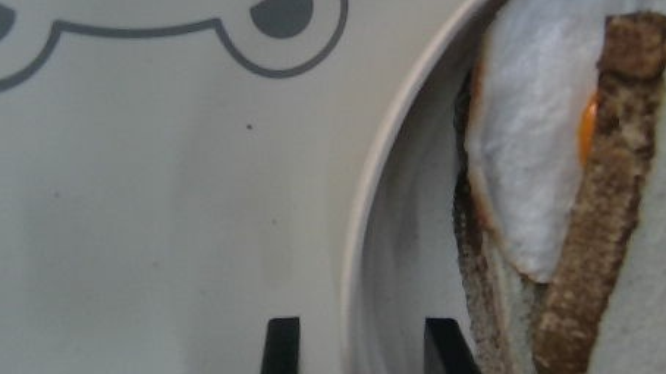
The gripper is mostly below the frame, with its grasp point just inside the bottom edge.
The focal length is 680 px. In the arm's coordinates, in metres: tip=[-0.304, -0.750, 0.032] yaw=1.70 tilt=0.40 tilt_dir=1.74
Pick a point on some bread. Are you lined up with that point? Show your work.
Bread: pixel (654, 324)
Going straight down, the gripper lands at: (311, 316)
Gap right in the picture ≈ 0.081 m
Gap up in the picture ≈ 0.000 m
Picture right, in the arm's axes = (cos(yaw), sin(yaw)) = (cos(1.70), sin(1.70)) = (-0.129, 0.992)
Picture up, in the arm's axes = (-sin(yaw), cos(yaw)) = (-0.992, -0.129)
Move = gap right × picture right + gap up × picture up = 0.081 × (-0.129, 0.992) + 0.000 × (-0.992, -0.129) = (-0.010, 0.080) m
Goal = tip + move = (-0.304, -0.750) + (-0.010, 0.080) = (-0.314, -0.670) m
Distance to move = √((-0.010)² + 0.080²) = 0.081 m
Lined up (within 0.02 m)? 0.081 ≥ 0.02, so no
